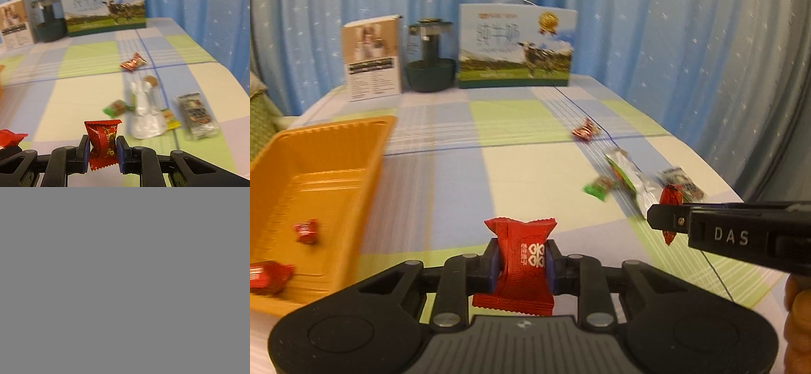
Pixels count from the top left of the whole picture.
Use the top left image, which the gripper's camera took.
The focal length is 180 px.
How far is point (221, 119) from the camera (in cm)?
24.2
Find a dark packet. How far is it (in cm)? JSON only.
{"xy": [197, 115], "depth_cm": 23.3}
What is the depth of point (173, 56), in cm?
40.4
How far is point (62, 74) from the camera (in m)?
0.413
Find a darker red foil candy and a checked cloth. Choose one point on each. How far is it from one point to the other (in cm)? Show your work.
Darker red foil candy: pixel (103, 146), depth ≈ 13.7 cm
Checked cloth: pixel (79, 104), depth ≈ 32.6 cm
Difference across the image ≈ 5.0 cm
Depth difference = 32.6 - 13.7 = 18.9 cm
Straight-line distance = √(difference across the image² + depth difference²) = √(5.0² + 18.9²) = 19.6 cm
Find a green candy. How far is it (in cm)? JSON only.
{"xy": [115, 108], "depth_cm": 28.6}
